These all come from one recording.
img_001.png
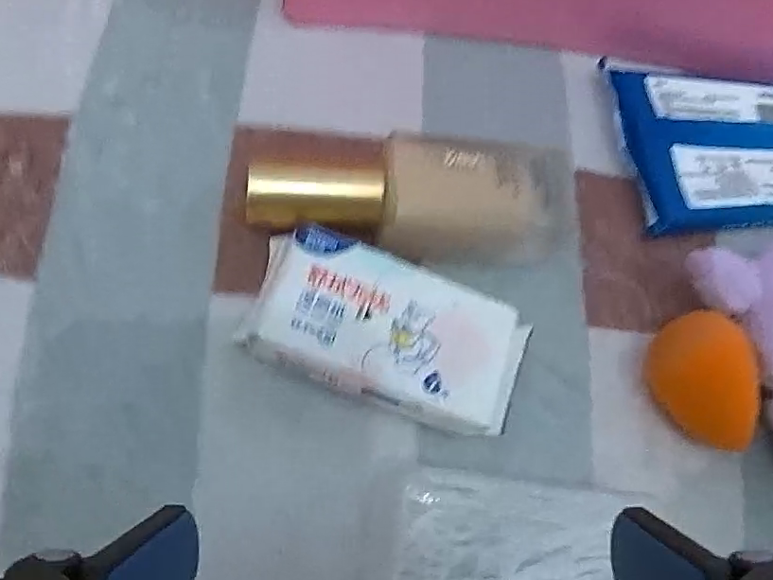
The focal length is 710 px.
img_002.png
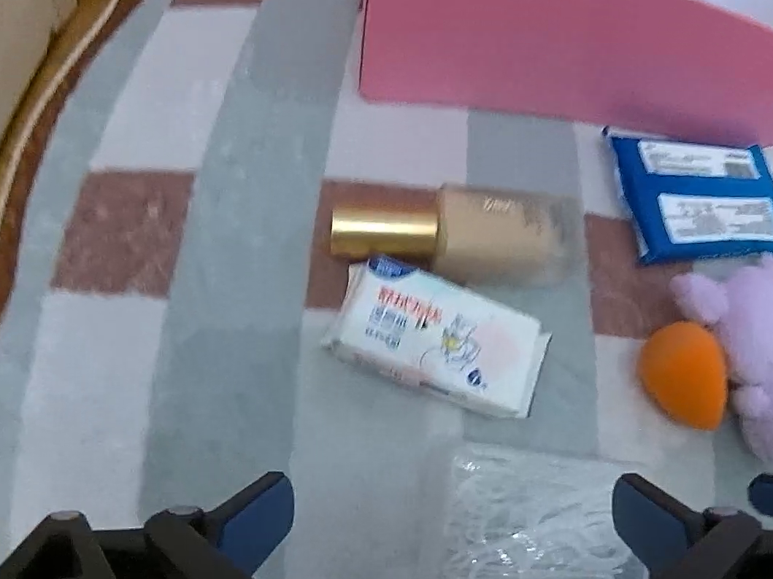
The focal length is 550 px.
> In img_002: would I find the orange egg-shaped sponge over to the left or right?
right
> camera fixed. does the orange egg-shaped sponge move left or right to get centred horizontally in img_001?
left
